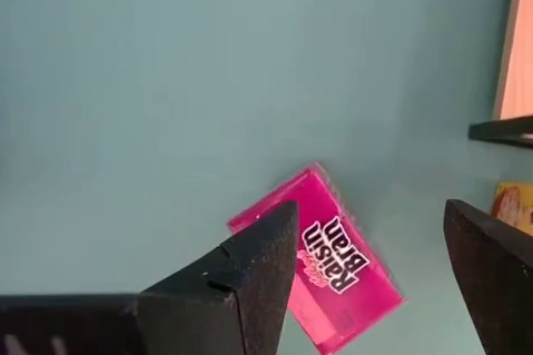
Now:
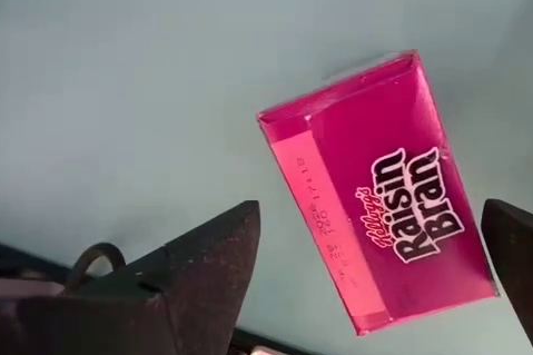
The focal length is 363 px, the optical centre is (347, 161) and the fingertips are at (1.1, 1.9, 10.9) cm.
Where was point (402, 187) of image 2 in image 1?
[323, 244]
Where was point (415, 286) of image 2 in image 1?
[350, 309]
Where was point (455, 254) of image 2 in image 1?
[368, 279]
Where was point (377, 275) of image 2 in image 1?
[324, 307]
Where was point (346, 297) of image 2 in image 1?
[309, 331]
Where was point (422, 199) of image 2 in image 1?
[337, 249]
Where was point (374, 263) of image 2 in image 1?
[319, 299]
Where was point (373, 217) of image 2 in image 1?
[311, 268]
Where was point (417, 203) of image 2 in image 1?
[335, 252]
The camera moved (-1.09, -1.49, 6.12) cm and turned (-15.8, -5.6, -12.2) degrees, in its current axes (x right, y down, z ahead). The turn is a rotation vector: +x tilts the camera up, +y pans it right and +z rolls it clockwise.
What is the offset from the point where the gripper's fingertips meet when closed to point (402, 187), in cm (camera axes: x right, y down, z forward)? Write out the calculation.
Match in image 1: (323, 244)
Lens distortion: small
Without the rotation = (323, 244) rotated by (15.8, 5.6, 12.2) degrees = (353, 140)
Disparity in x = 353 - 402 = -49 px
Pixels from centre = 353 - 347 = 6 px
Depth = (focal length · move right - pixels from centre · move ahead) / disparity = (363 · (-1.09) - 6 · 6.12) / (-49) = (-395.67 - 36.72) / (-49) = -432.39 / (-49) = 8.8 cm
Right of the camera = (x - centre x) · depth / focal length = (402 - 347) · 8.8 / 363 = 1.3 cm
Down from the camera = (y - centre y) · depth / focal length = (187 - 161) · 8.8 / 363 = 0.6 cm
From the fingertips = (right, down, depth) - fingertips = (1.3, 0.6, 8.8) - (1.1, 1.9, 10.9) = (0.2, -1.3, -2.1) cm
Between the fingers? no
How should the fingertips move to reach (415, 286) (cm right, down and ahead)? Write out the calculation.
Match in image 1: (350, 309)
Lens distortion: small
Without the rotation = (350, 309) rotated by (15.8, 5.6, 12.2) degrees = (365, 204)
Disparity in y = 204 - 286 = -82 px
Pixels from centre = 204 - 161 = 43 px
Depth = (focal length · move down - pixels from centre · move ahead) / disparity = (363 · (-1.49) - 43 · 6.12) / (-82) = (-540.87 - 263.16) / (-82) = -804.03 / (-82) = 9.8 cm
Right of the camera = (x - centre x) · depth / focal length = (415 - 347) · 9.8 / 363 = 1.8 cm
Down from the camera = (y - centre y) · depth / focal length = (286 - 161) · 9.8 / 363 = 3.4 cm
From the fingertips = (right, down, depth) - fingertips = (1.8, 3.4, 9.8) - (1.1, 1.9, 10.9) = (0.7, 1.5, -1.1) cm
Between the fingers? maybe
